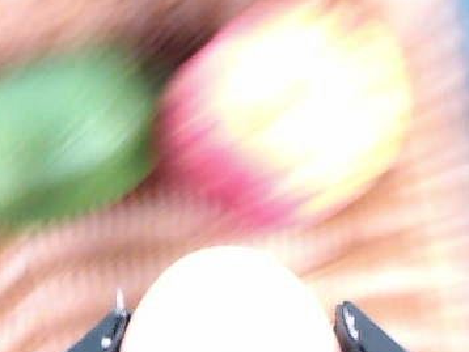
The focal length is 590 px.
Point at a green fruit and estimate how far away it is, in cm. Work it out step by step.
Pixel: (45, 143)
Opposite edges: (27, 65), (58, 218)
Size in the image = sqrt((58 - 27)^2 + (218 - 65)^2) = 156 px
Real size ≈ 5.3 cm
Depth = focal length * real size / size in the image = 590 * 5.3 / 156 = 20.0 cm
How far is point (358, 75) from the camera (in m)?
0.19
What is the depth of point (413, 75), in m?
0.20
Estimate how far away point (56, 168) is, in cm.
19.3
